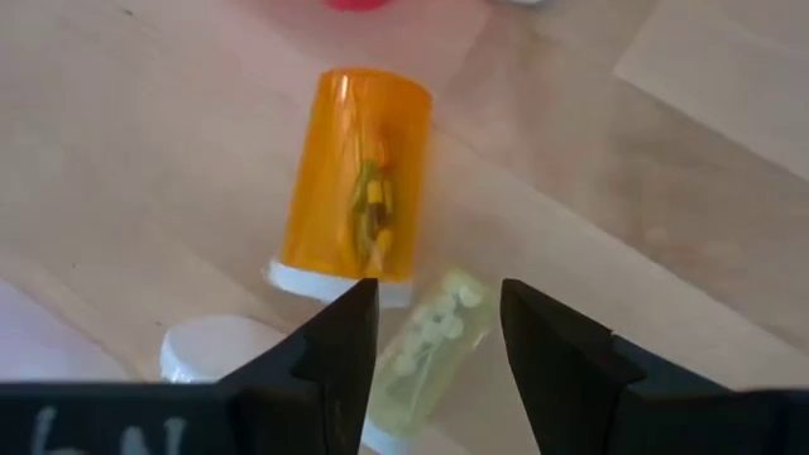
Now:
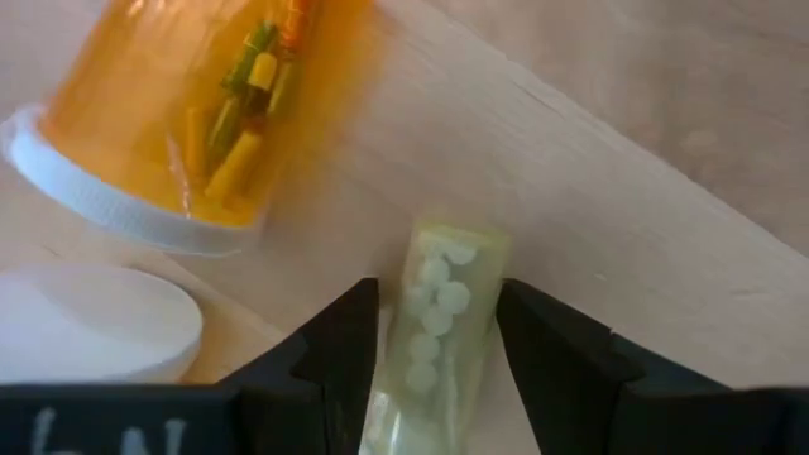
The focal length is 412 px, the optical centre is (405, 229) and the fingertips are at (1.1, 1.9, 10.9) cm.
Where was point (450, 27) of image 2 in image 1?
[477, 159]
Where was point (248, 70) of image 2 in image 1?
[365, 194]
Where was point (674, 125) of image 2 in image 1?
[639, 224]
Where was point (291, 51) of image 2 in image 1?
[384, 171]
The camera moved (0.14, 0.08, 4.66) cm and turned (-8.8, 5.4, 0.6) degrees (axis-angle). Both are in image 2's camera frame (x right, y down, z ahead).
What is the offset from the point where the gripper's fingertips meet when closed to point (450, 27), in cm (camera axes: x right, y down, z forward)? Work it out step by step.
Same point in image 1: (477, 159)
Lens distortion: small
With the camera's turn undone = (477, 159) rotated by (8.8, -5.4, -0.6) degrees = (438, 92)
Shift in y = 92 − 27 = 65 px
Pixels from centre = 92 − 229 = -137 px
Depth = (focal length × move down − pixels from centre × move ahead) / shift = (412 × 0.08 − (-137) × 4.66) / 65 = (32.96 − (-638.42)) / 65 = 671.38 / 65 = 10.3 cm
Right of the camera = (x − centre x) × depth / focal length = (450 − 405) × 10.3 / 412 = 1.1 cm
Down from the camera = (y − centre y) × depth / focal length = (27 − 229) × 10.3 / 412 = -5.1 cm
From the fingertips = (right, down, depth) − fingertips = (1.1, -5.1, 10.3) − (1.1, 1.9, 10.9) = (0.0, -7.0, -0.6) cm
Between the fingers? no
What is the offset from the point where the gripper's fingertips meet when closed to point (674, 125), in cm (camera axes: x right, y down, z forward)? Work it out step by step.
Same point in image 1: (639, 224)
Lens distortion: small
With the camera's turn undone = (639, 224) rotated by (8.8, -5.4, -0.6) degrees = (592, 160)
Shift in x = 592 − 674 = -82 px
Pixels from centre = 592 − 405 = 187 px
Depth = (focal length × move right − pixels from centre × move ahead) / shift = (412 × 0.14 − 187 × 4.66) / (-82) = (57.68 − 871.42) / (-82) = -813.74 / (-82) = 9.9 cm
Right of the camera = (x − centre x) × depth / focal length = (674 − 405) × 9.9 / 412 = 6.5 cm
Down from the camera = (y − centre y) × depth / focal length = (125 − 229) × 9.9 / 412 = -2.5 cm
From the fingertips = (right, down, depth) − fingertips = (6.5, -2.5, 9.9) − (1.1, 1.9, 10.9) = (5.4, -4.4, -1.0) cm
Between the fingers? no
